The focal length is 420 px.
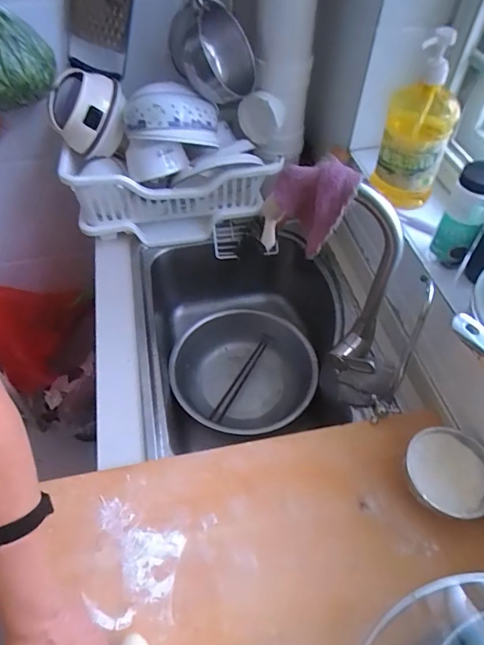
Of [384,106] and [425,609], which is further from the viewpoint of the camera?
[384,106]

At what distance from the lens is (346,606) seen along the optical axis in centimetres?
51.4

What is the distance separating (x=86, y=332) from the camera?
131.2 cm

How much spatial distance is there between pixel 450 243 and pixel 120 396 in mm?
580

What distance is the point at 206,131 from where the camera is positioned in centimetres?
78.6

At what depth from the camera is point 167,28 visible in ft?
2.593

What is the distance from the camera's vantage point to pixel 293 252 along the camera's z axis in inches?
39.35

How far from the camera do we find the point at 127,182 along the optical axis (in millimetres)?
813

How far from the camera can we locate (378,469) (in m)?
0.609

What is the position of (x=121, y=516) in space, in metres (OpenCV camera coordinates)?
(-0.166, 0.268, 0.572)

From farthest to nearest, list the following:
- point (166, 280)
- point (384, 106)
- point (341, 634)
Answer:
point (166, 280) > point (384, 106) > point (341, 634)

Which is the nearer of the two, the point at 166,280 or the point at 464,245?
the point at 464,245

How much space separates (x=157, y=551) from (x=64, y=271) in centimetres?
93.6

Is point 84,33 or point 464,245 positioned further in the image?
point 84,33

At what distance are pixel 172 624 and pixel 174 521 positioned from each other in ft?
0.381

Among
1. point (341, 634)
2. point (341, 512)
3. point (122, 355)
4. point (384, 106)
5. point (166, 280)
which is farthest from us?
point (166, 280)

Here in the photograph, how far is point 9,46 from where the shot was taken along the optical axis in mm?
746

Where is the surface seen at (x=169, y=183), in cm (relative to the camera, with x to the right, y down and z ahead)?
(-14.4, -27.5, 83.1)

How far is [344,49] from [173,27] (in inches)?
12.82

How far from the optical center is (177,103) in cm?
74.5

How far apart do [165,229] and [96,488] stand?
0.561 meters

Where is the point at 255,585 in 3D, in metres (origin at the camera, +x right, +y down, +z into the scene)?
(0.017, 0.337, 0.532)

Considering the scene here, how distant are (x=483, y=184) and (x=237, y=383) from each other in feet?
1.990
